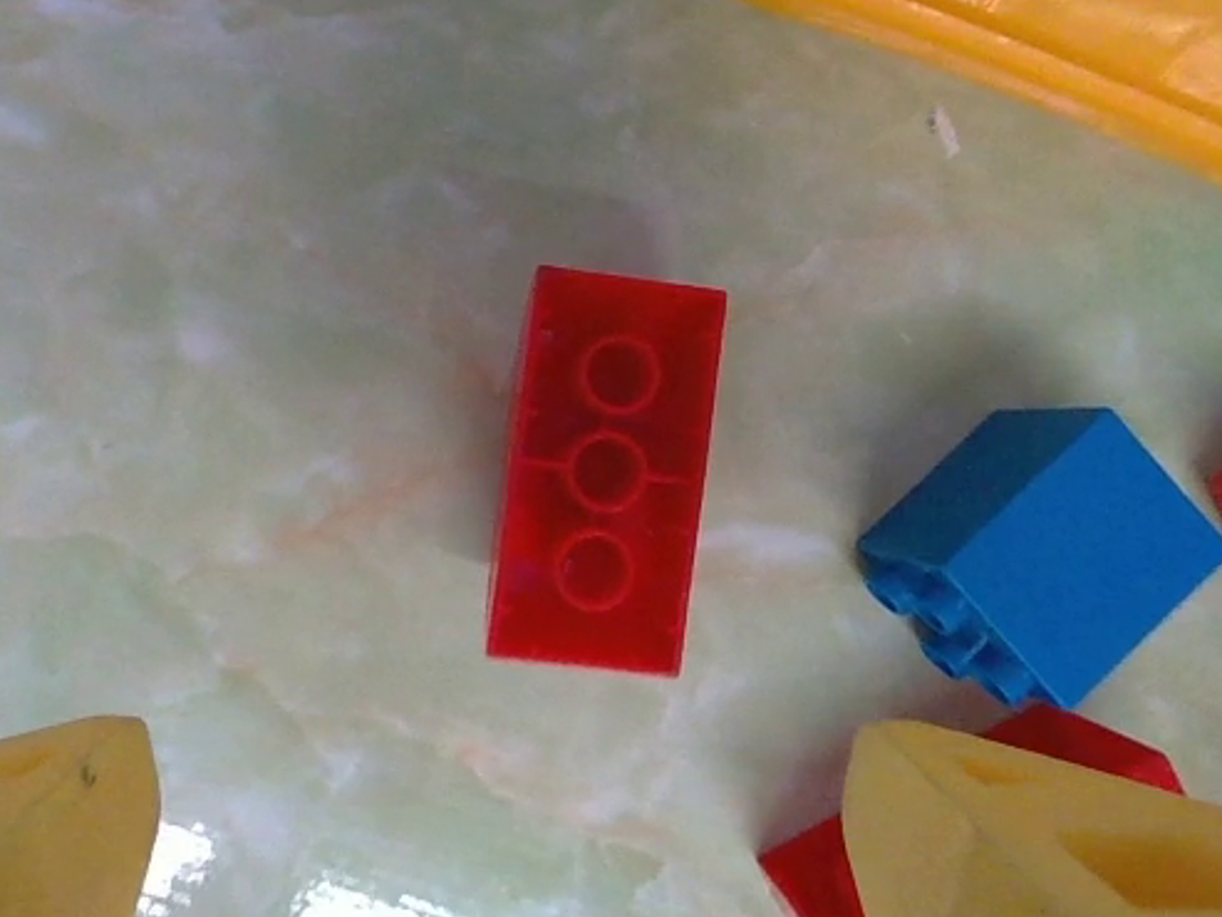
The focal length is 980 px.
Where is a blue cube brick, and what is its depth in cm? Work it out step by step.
Location: (1047, 548)
Endpoints: (929, 658), (1148, 454)
Apparent span = √((1148 − 929)² + (658 − 454)²) = 299 px
Actual span ≈ 5.0 cm
Distance = focal length × actual span / apparent span = 980 × 5.0 / 299 = 16.4 cm
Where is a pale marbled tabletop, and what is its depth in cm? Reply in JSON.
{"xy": [68, 306], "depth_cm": 17.6}
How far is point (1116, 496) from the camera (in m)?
0.15
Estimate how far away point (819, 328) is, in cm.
18.4
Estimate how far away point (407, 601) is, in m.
0.18
